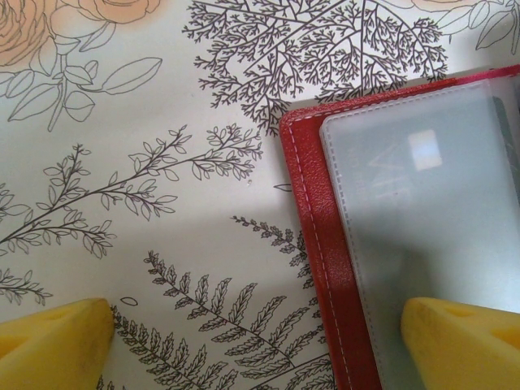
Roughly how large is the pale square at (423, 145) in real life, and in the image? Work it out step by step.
Real size: about 1.2 cm
Edges: (420, 131), (429, 168)
Size in pixels = sqrt((429 - 420)^2 + (168 - 131)^2) = 38 px
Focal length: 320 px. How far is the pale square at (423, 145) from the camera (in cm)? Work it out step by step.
Depth = focal length * real size / size in pixels = 320 * 1.2 / 38 = 10.1 cm
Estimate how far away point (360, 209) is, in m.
0.094
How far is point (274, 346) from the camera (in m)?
0.097
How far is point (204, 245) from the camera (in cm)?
9.8
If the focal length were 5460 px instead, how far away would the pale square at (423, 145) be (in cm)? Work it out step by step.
Depth = focal length * real size / size in pixels = 5460 * 1.2 / 38 = 172.4 cm
